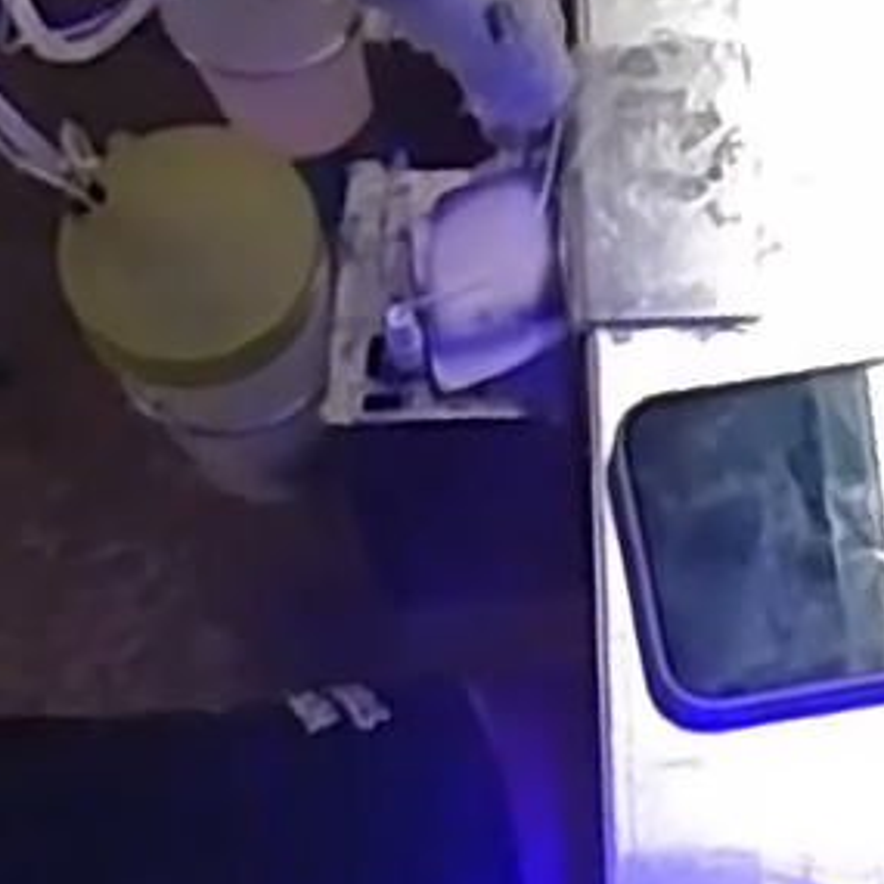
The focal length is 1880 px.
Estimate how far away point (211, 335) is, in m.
0.55
